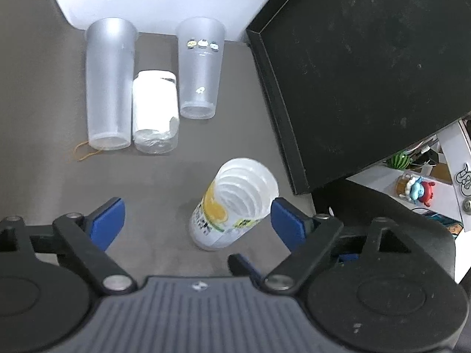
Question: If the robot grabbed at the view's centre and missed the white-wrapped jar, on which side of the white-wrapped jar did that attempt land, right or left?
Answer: right

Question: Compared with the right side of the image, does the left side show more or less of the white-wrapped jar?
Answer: more

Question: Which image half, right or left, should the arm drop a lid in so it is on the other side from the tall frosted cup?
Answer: right

